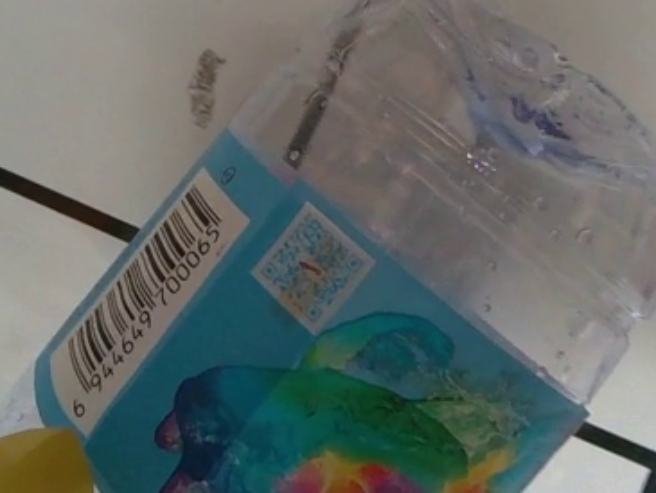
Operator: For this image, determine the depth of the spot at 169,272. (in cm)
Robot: 10.2
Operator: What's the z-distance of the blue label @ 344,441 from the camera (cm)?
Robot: 9.5
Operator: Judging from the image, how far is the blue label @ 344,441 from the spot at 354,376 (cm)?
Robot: 0.9
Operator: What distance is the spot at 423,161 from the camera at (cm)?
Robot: 15.0
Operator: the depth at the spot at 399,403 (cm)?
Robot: 9.5
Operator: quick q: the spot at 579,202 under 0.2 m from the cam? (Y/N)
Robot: Y
